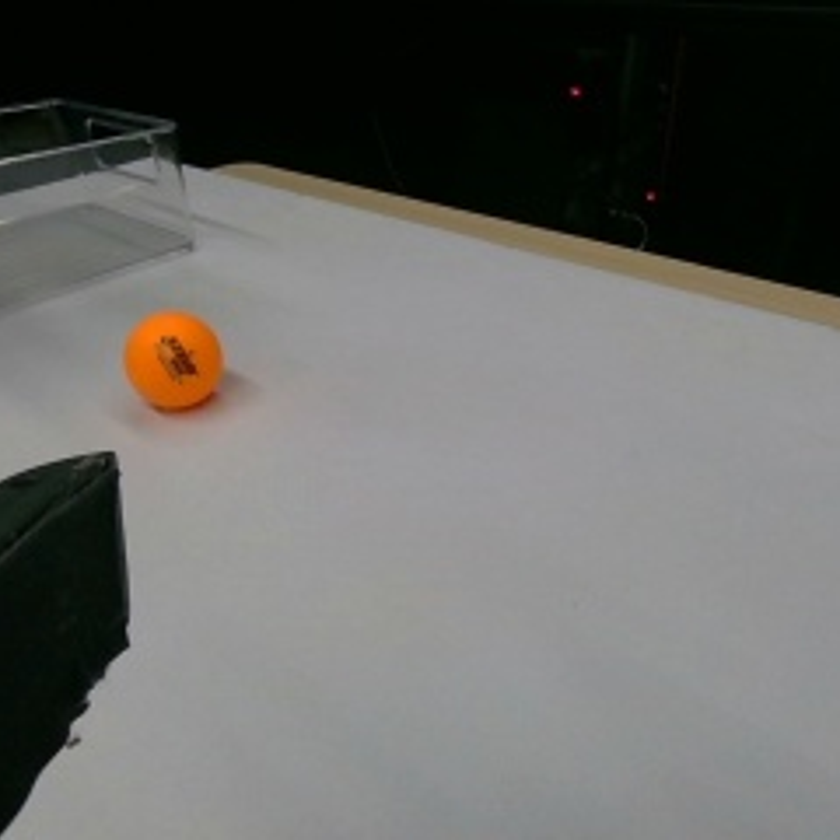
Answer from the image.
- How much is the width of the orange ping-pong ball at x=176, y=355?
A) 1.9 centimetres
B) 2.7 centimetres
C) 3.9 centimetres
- C
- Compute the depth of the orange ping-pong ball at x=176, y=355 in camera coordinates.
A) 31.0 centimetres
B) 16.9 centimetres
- A
